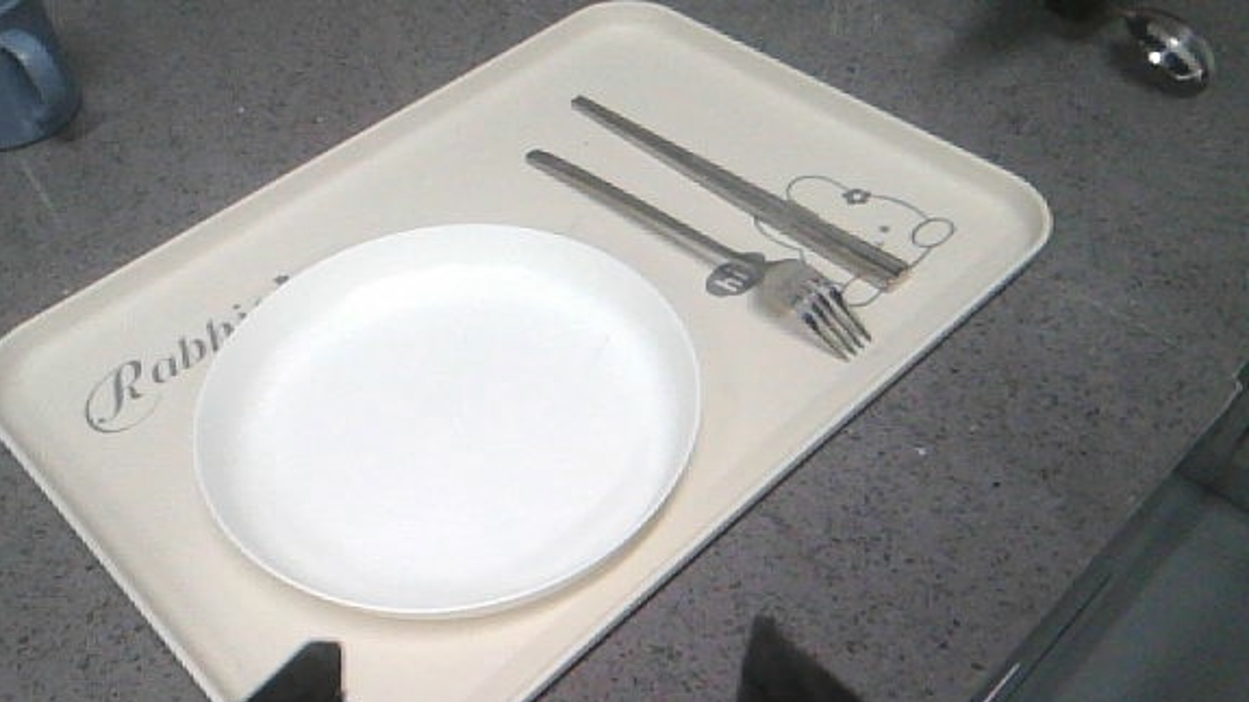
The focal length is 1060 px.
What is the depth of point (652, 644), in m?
0.341
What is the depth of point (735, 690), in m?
0.333
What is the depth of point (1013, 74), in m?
0.506
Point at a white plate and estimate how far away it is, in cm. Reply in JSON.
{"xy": [450, 418], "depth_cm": 40.1}
